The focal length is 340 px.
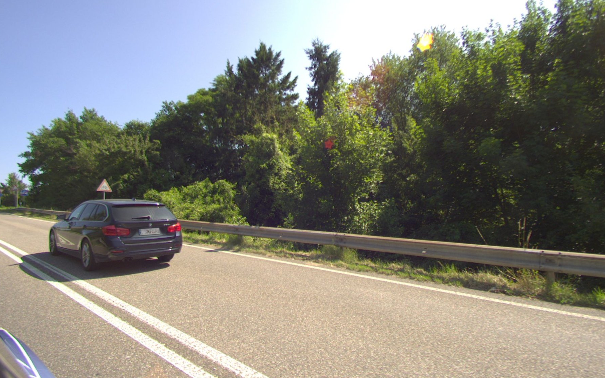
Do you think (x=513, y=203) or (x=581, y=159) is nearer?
(x=581, y=159)

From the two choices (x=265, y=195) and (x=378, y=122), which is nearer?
(x=378, y=122)

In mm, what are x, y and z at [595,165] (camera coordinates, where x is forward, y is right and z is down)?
(10306, 8726, -691)

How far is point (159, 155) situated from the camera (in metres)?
37.3

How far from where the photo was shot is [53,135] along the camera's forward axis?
42235 mm

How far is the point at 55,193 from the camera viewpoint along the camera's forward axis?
39940 millimetres

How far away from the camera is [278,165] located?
2024cm

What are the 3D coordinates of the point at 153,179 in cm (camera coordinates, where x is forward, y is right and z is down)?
(3165, -1420, -89)

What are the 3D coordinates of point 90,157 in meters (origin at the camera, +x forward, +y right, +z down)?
(35.23, -22.55, -3.28)

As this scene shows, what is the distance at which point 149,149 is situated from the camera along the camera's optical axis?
32966 mm

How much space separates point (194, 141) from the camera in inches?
1445

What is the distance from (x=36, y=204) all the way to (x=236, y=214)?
40.8 metres

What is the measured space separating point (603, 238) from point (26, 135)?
211 feet

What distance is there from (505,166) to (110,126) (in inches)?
1672

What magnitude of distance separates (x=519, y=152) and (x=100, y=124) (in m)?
46.3

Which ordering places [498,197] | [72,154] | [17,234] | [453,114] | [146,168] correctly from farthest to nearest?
[72,154] > [146,168] > [17,234] > [453,114] > [498,197]

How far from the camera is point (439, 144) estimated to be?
12.6 meters

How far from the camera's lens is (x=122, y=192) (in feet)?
100

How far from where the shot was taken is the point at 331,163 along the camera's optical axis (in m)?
13.5

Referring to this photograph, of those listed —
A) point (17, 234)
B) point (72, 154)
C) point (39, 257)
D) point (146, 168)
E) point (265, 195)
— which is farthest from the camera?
point (72, 154)

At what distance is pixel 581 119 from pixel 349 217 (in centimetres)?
754

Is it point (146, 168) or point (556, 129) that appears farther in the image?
point (146, 168)

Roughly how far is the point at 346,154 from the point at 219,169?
2460 centimetres
